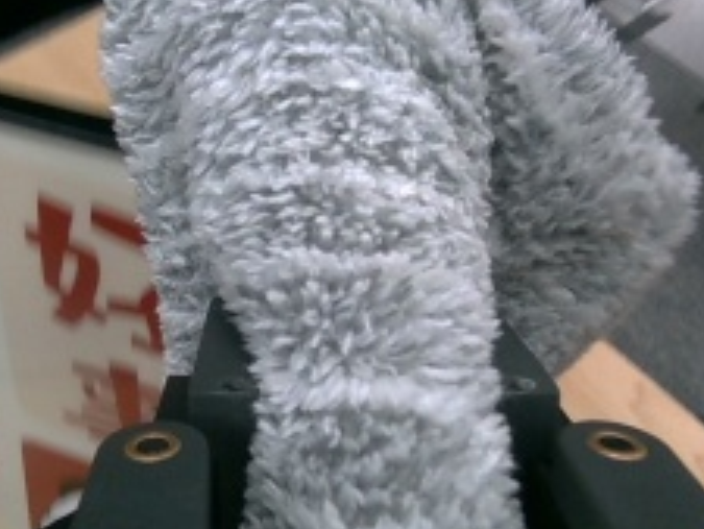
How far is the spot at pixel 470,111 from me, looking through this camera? 87 mm
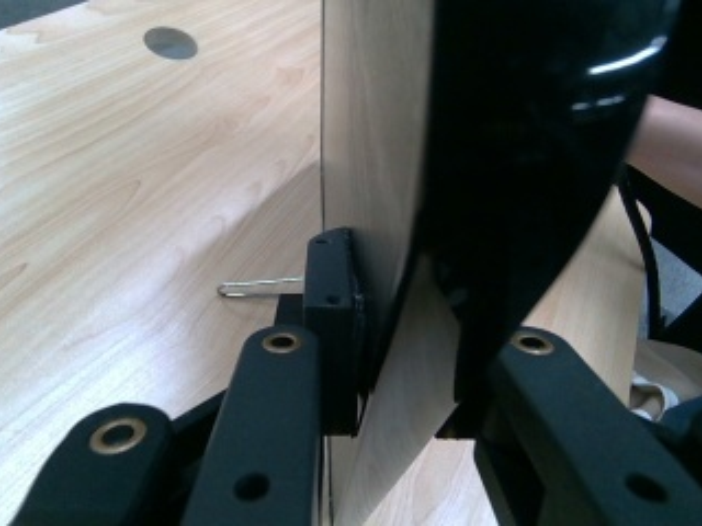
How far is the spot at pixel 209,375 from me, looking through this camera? 287 mm
